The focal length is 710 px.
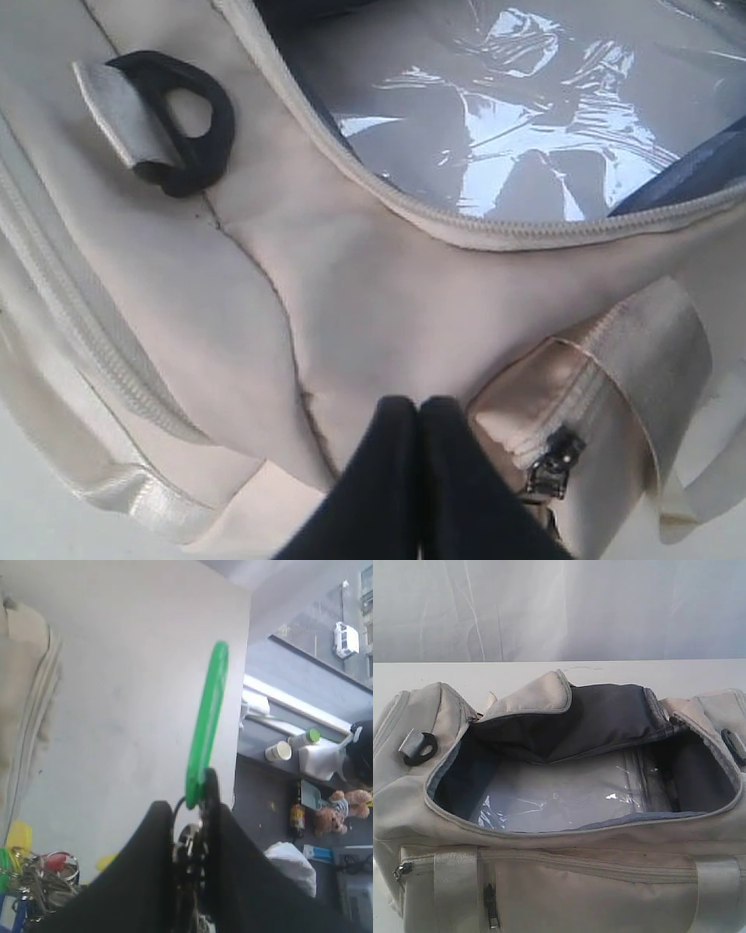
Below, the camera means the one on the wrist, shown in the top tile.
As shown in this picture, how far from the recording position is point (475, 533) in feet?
0.25

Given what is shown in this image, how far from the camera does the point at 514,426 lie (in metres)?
0.18

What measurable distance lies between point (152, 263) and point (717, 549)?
0.27 m

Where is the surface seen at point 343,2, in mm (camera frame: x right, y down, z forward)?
(-14, -134, 345)

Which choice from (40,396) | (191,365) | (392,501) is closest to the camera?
(392,501)

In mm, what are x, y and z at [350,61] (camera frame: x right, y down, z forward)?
(-11, -106, 346)

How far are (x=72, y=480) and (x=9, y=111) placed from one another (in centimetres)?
15.7

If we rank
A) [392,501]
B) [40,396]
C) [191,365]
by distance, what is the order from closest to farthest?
[392,501] < [191,365] < [40,396]

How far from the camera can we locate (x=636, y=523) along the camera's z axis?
1.016ft

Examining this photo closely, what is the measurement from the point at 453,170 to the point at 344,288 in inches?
6.38

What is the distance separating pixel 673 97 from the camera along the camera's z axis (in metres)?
0.34

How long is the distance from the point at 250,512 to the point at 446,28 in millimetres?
242

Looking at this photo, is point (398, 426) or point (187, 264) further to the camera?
point (187, 264)

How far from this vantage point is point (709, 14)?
1.175ft

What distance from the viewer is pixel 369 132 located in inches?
13.10

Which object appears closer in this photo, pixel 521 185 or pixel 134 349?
pixel 134 349

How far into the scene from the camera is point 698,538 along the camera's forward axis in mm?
307

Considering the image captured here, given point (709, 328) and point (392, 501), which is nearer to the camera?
point (392, 501)

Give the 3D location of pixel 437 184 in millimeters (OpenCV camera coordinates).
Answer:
(29, -43, 321)

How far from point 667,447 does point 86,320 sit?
0.16m

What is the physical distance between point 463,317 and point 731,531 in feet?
0.69

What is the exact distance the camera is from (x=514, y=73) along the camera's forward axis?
0.34 metres

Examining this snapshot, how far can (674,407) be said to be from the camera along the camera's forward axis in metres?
0.20
